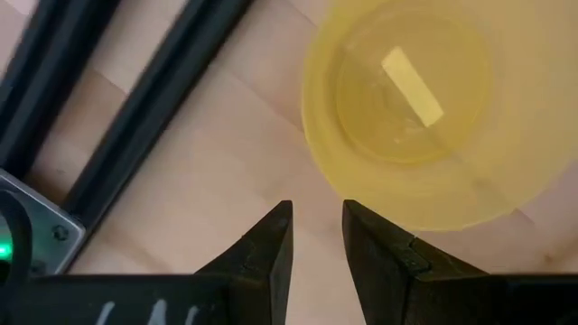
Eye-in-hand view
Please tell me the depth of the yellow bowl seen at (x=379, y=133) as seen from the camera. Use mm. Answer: 162 mm
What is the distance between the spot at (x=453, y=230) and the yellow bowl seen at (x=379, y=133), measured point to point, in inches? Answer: 3 in
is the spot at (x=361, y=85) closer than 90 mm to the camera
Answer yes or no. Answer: no
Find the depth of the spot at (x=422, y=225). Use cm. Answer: 18 cm
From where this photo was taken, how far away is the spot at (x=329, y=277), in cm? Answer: 19 cm
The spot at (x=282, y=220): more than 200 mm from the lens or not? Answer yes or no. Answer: no
